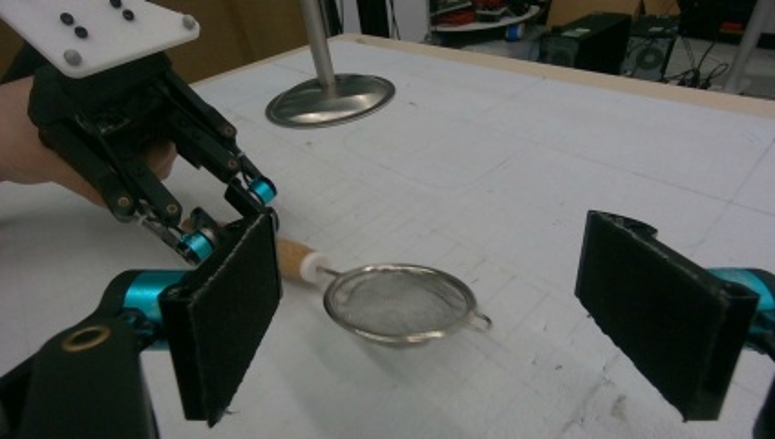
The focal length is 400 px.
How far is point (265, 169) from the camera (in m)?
0.344
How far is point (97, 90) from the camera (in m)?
0.197
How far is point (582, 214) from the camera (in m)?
0.242
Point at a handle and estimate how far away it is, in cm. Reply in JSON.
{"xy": [302, 262], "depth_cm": 21.2}
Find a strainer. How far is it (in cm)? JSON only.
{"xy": [403, 304], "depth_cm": 19.2}
